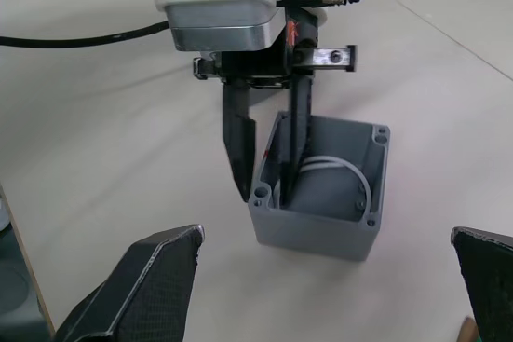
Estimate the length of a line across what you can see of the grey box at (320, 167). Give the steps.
Physical size ≈ 8.1 cm
Edges: (309, 251), (327, 118)
Size in the image = √((327 − 309)² + (251 − 118)²) = 134 px
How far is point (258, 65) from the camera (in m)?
0.18
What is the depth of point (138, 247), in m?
0.08
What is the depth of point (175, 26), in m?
0.13
